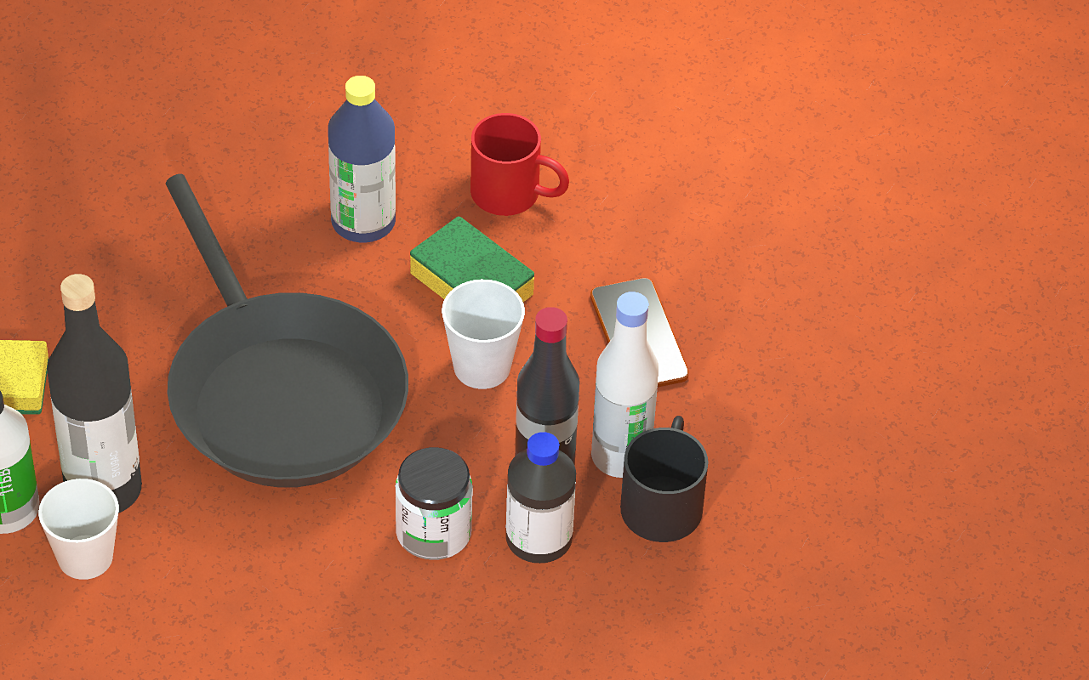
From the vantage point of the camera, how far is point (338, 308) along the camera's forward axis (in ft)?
10.563

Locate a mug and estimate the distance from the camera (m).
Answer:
(664, 483), 3.132 m

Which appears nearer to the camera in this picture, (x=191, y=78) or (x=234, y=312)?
(x=234, y=312)

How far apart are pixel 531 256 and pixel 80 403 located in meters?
0.578

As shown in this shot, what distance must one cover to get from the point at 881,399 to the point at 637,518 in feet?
1.013

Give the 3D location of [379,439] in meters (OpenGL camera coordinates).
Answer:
(-0.163, -0.098, -3.120)

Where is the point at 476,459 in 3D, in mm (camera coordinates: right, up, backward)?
(-68, -119, -3150)

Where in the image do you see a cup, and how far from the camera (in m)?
[482, 331], 3.227 m

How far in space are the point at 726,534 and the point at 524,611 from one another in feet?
0.723

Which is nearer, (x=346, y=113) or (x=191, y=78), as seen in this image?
(x=346, y=113)

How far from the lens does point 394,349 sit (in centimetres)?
318.3

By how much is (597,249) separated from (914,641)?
22.68 inches

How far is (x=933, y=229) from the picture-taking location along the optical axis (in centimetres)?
336.6

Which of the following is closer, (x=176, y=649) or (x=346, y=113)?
(x=176, y=649)

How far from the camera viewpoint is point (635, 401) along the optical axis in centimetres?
304.9

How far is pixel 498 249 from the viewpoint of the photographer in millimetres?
3283

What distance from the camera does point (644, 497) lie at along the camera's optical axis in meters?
3.045

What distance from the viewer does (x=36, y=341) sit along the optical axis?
319.3 centimetres

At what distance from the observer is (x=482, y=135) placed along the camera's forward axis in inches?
131.97
